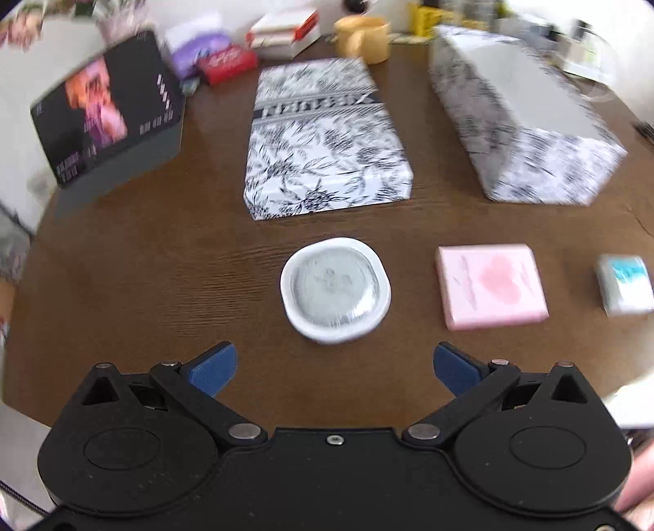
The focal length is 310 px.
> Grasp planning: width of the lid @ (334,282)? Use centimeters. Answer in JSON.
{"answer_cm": 7.9}
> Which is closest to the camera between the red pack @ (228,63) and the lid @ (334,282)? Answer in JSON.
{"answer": "lid"}
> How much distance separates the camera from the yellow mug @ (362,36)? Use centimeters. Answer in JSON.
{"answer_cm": 38.6}
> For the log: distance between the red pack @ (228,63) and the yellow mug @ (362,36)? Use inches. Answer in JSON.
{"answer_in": 9.3}
